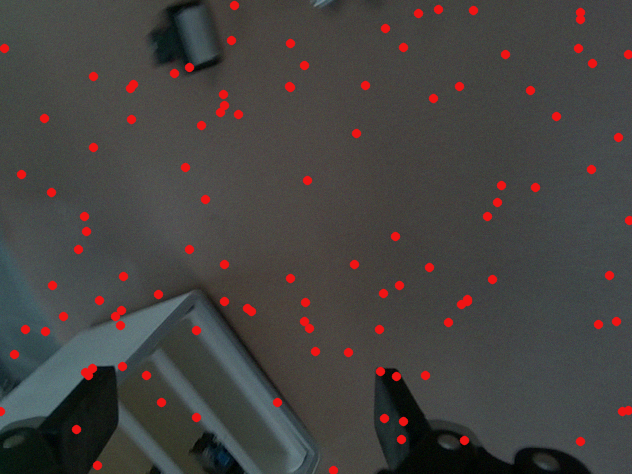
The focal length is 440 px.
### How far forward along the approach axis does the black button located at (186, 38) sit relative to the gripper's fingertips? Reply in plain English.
I'd say 0.179m.

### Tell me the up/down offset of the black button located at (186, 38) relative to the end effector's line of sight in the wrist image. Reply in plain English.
The black button located at (186, 38) is 0.188m up.

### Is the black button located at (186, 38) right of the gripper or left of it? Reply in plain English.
The answer is left.

